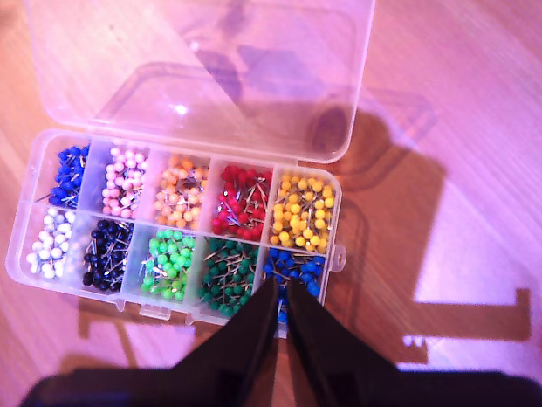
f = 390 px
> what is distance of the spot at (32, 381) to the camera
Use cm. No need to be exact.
About 17 centimetres from the camera.
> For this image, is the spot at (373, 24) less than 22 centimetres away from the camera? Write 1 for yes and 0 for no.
1
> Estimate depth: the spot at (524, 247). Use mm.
Roughly 153 millimetres.
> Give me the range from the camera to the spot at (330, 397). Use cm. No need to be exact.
7 centimetres, roughly.
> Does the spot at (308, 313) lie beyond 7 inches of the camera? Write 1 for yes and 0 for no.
0
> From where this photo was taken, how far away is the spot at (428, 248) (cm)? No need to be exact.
Looks like 16 centimetres.
